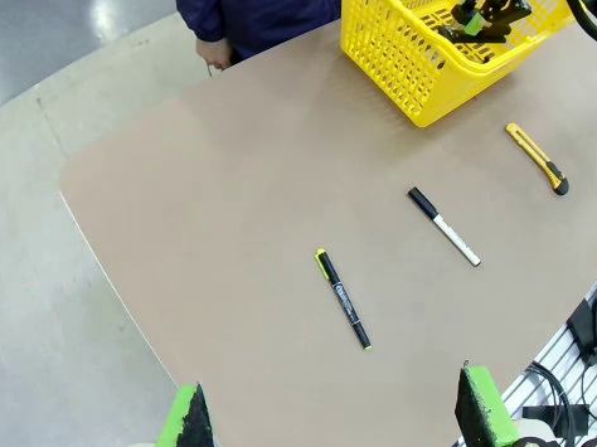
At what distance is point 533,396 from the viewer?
0.664 metres

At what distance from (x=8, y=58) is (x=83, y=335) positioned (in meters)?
1.315

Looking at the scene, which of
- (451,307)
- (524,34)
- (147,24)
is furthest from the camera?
(147,24)

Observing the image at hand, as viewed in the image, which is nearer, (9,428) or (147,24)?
(9,428)

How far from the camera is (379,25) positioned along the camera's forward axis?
1.819 ft

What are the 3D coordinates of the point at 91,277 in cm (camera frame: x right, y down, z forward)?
(-67.3, 17.0, 137.2)

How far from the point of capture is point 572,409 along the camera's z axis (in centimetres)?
66.4

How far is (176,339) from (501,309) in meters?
0.421

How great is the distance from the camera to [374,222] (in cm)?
58.8

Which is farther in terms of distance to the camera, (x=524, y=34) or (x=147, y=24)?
(x=147, y=24)

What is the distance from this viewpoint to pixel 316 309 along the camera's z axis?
0.536m

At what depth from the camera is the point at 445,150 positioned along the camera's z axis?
0.647 meters

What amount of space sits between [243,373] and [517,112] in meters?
0.600

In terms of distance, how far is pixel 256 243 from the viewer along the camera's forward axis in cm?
55.7

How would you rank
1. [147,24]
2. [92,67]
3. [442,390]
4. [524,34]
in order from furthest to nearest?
1. [147,24]
2. [92,67]
3. [524,34]
4. [442,390]

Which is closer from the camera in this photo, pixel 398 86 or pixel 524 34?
pixel 398 86

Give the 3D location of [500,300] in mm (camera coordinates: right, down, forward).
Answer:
(274, 102, 571)

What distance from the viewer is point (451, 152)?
0.646 metres

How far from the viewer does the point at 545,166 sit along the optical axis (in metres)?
0.655

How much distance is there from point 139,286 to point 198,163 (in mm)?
178

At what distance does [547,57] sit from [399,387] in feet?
2.300

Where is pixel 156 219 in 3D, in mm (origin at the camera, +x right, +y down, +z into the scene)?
(-177, -6, 552)

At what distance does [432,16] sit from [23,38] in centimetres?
185.4
